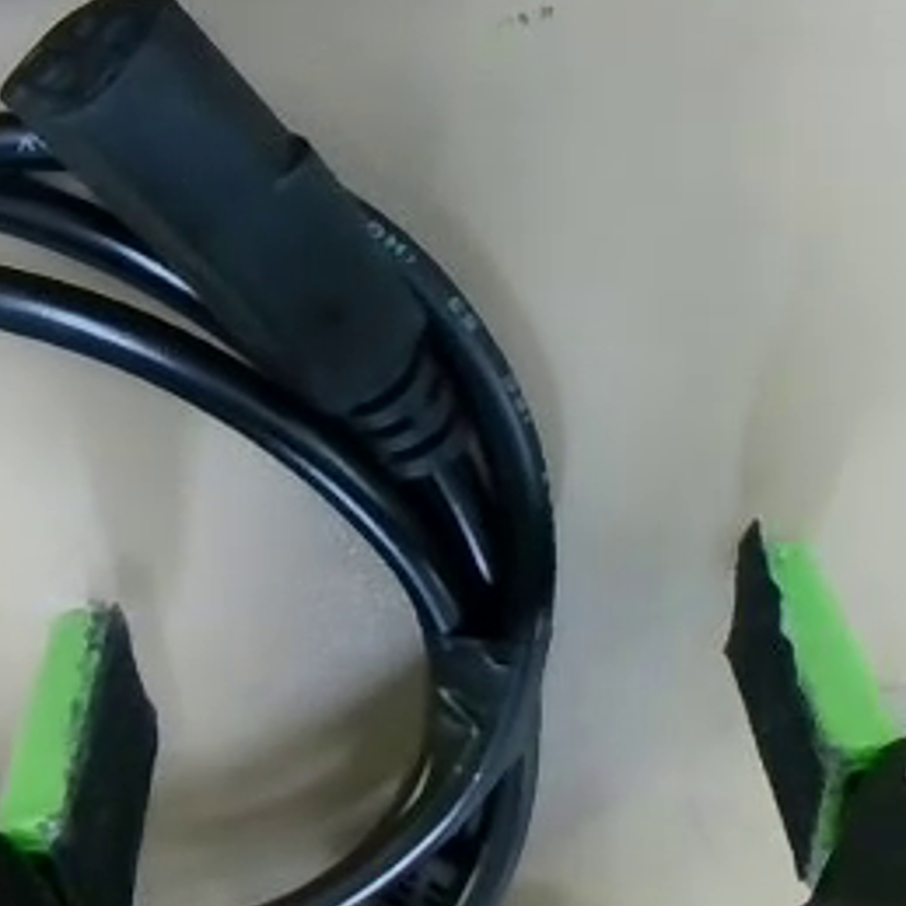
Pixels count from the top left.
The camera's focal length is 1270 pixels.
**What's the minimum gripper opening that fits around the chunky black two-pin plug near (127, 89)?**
Roughly 1.6 centimeters.

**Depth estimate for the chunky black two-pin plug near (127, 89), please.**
Roughly 10.1 centimeters.

